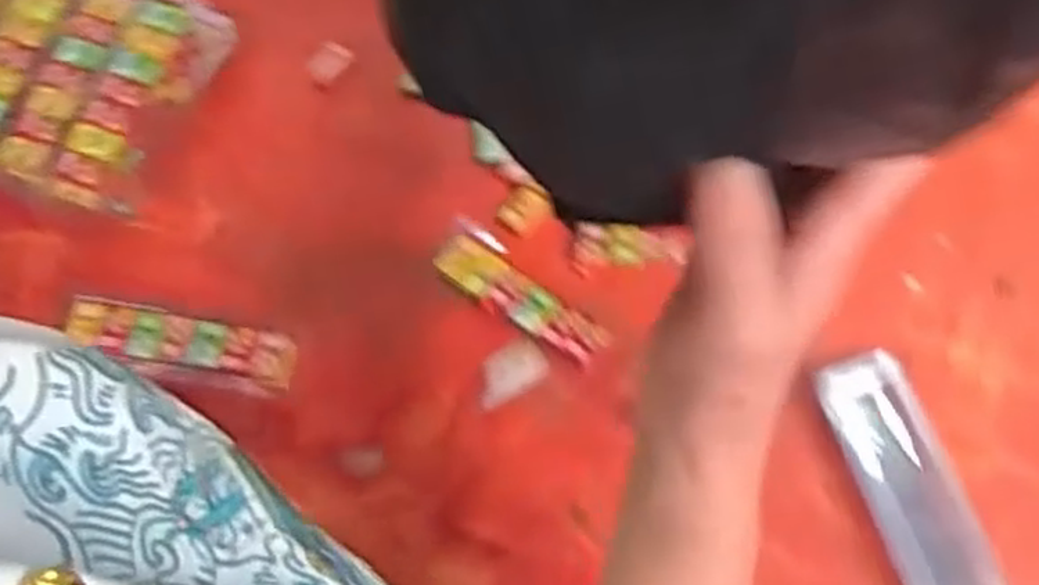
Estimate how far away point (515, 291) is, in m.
0.559
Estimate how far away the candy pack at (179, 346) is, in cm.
54.7
